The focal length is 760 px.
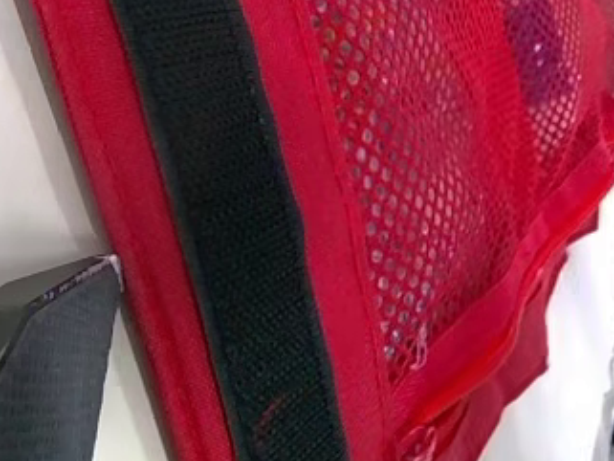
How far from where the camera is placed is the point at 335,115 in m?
0.13

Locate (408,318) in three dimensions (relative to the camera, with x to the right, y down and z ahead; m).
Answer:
(0.020, 0.017, 0.146)

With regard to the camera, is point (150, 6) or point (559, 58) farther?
point (559, 58)

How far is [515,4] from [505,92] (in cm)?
3.3

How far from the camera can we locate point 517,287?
0.653 ft

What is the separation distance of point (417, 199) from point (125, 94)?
0.07m

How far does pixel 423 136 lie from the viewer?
0.16 m

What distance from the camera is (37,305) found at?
0.247 feet

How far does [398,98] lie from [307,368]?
5.9cm

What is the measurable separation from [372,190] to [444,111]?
0.04 m

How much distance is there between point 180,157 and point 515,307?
0.395ft

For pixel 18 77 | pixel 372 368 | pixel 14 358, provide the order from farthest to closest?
pixel 372 368 → pixel 18 77 → pixel 14 358

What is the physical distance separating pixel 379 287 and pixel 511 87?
109 mm

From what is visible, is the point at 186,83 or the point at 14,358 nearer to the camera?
the point at 14,358

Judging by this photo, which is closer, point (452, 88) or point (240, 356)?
point (240, 356)

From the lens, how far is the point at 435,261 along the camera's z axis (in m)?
0.16

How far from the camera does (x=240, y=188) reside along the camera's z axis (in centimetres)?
10.9

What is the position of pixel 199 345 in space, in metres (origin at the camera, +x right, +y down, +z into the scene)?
(-0.015, 0.016, 0.105)

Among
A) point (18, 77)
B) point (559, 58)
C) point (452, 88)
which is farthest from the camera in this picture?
point (559, 58)

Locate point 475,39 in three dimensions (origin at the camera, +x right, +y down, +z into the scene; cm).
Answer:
(4.4, -5.0, 19.3)

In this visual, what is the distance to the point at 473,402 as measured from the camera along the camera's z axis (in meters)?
0.19

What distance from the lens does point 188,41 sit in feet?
0.34

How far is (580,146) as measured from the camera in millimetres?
272
